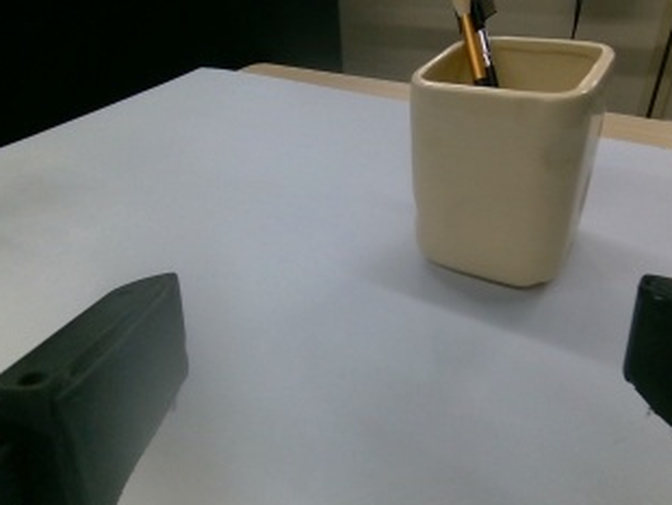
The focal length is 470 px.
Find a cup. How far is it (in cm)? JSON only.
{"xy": [506, 137], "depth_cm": 20.3}
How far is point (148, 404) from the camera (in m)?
0.076
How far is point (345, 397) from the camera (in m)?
0.216
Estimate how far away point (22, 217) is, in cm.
38.3
